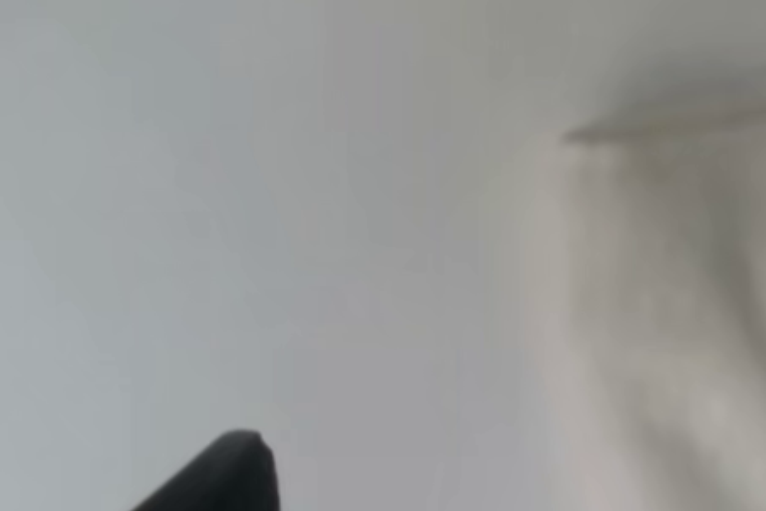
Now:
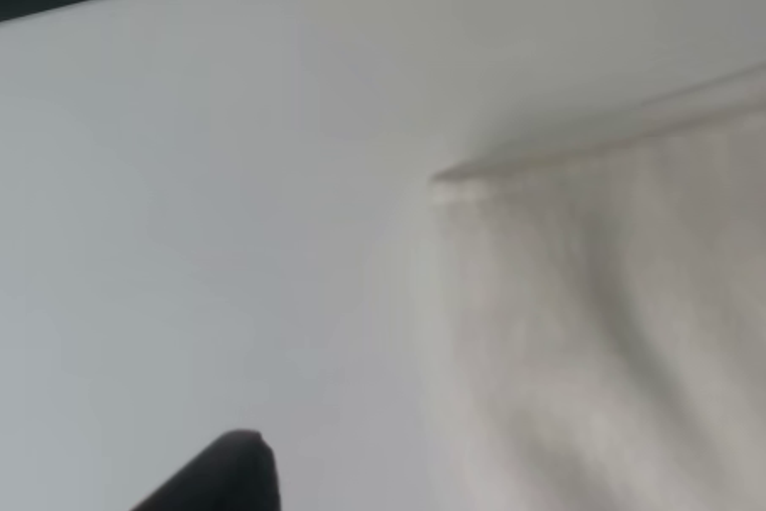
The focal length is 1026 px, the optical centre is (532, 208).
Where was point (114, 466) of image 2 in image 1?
[84, 440]
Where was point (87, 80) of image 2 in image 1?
[53, 1]
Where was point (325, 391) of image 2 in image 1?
[323, 362]
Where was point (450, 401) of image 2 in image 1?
[463, 376]
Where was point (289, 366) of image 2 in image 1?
[283, 333]
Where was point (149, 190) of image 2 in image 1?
[125, 130]
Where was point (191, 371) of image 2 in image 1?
[172, 336]
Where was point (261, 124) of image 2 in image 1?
[253, 57]
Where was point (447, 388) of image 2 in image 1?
[459, 361]
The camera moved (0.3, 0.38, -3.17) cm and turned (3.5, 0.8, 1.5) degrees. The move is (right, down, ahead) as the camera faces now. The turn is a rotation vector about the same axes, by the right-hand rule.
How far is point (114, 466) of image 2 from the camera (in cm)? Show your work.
Match in image 1: (84, 440)
Lens distortion: small
With the camera's turn undone = (84, 440) rotated by (-3.5, -0.8, -1.5) degrees = (67, 521)
Shift in y = 521 - 466 = 55 px
Pixels from centre = 521 - 208 = 313 px
Depth = (focal length * move down - pixels from centre * move ahead) / shift = (1026 * 0.38 - 313 * (-3.17)) / 55 = (389.88 - (-992.21)) / 55 = 1382.09 / 55 = 25.1 cm
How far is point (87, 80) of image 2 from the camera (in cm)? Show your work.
Match in image 1: (53, 1)
Lens distortion: small
With the camera's turn undone = (53, 1) rotated by (-3.5, -0.8, -1.5) degrees = (36, 77)
Shift in x = 36 - 87 = -51 px
Pixels from centre = 36 - 532 = -496 px
Depth = (focal length * move right - pixels from centre * move ahead) / shift = (1026 * 0.3 - (-496) * (-3.17)) / (-51) = (307.8 - 1572.32) / (-51) = -1264.52 / (-51) = 24.8 cm
